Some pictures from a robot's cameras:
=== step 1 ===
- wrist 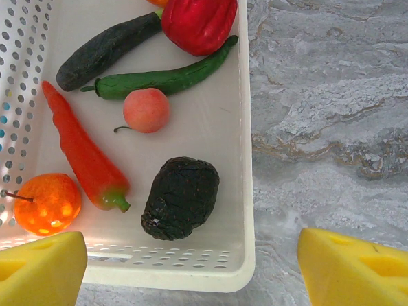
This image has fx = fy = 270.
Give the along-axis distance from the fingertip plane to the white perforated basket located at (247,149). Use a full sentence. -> In the gripper's forward direction, the gap from the tips to the white perforated basket located at (247,149) measures 93 millimeters.
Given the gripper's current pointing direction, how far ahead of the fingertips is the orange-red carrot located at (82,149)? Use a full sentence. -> In the gripper's forward direction, the gap from the tips to the orange-red carrot located at (82,149) measures 174 millimeters.
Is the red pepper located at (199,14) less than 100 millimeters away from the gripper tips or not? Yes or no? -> no
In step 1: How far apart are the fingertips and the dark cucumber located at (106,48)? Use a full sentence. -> The dark cucumber located at (106,48) is located 260 millimeters from the end effector's fingertips.
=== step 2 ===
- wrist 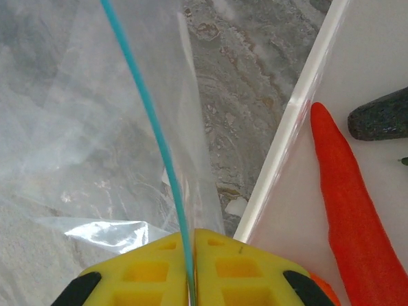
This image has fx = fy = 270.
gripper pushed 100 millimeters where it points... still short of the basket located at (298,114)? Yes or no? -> no
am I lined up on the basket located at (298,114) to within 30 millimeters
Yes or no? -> no
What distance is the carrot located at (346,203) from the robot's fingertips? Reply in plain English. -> Straight-line range from the fingertips to the carrot located at (346,203): 131 millimeters.
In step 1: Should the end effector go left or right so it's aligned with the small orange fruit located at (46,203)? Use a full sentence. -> Relative to my fingers, the small orange fruit located at (46,203) is on my left.
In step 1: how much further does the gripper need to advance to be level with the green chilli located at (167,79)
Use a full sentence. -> Along the gripper's pointing direction, the green chilli located at (167,79) lies ahead of the fingertips by 208 millimeters.
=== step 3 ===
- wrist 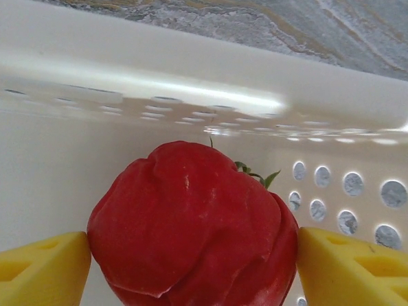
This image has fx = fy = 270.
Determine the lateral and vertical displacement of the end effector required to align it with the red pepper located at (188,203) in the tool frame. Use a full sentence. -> The alignment correction needed for the red pepper located at (188,203) in the gripper's frame is 1 millimeter to the left and 21 millimeters up.
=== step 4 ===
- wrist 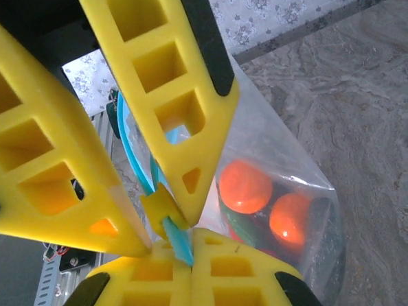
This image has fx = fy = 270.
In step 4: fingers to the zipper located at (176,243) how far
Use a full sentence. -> From the end effector fingertips to the zipper located at (176,243) it is 26 millimeters.
